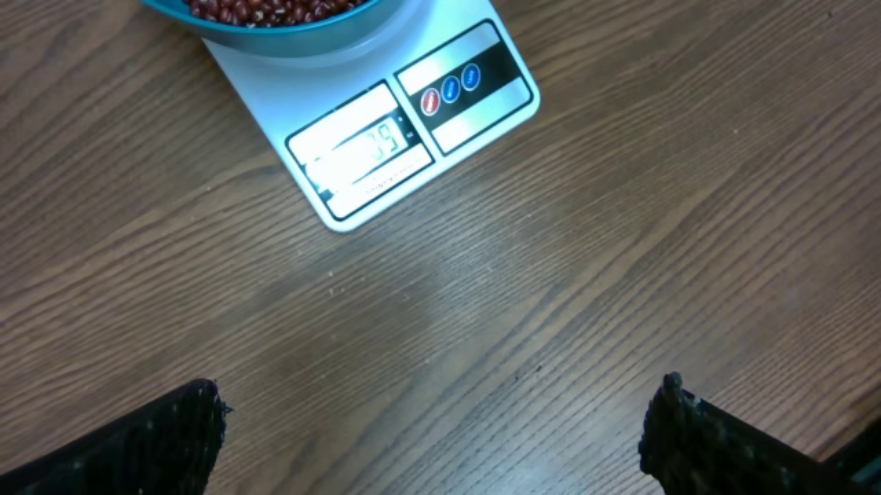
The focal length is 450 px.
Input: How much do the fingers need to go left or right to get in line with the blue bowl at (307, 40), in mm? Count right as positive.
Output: -59
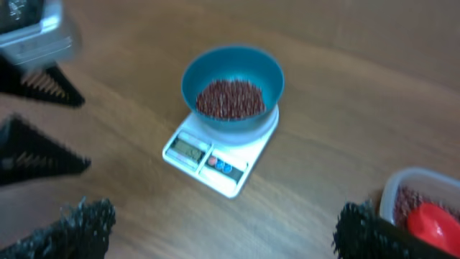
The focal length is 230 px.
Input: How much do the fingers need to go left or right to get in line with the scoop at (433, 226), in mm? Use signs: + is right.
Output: 261
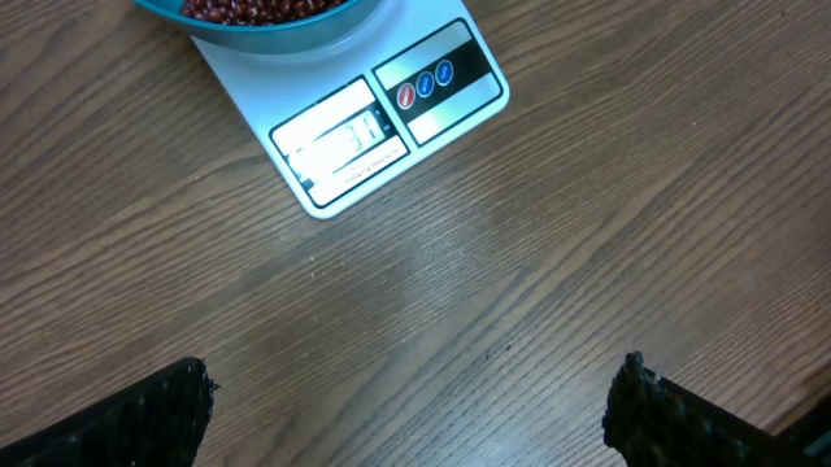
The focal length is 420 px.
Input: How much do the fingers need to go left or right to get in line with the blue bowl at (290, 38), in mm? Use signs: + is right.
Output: -60
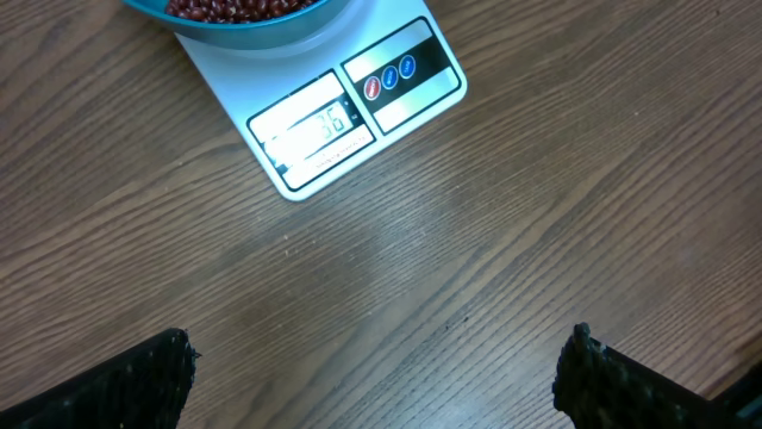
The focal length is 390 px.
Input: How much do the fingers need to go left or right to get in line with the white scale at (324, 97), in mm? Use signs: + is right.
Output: -38
